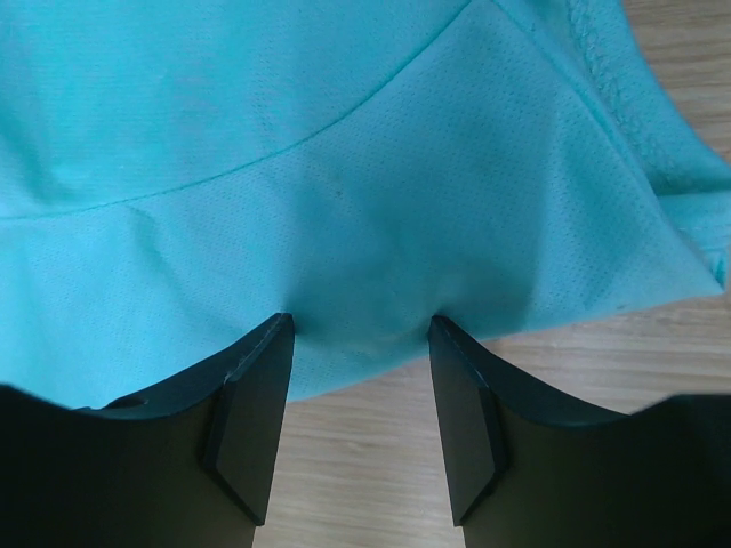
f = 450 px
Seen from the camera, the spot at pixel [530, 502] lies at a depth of 6.3 cm.
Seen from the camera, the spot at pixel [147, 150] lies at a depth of 14.6 cm.
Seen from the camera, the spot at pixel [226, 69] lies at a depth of 13.4 cm.
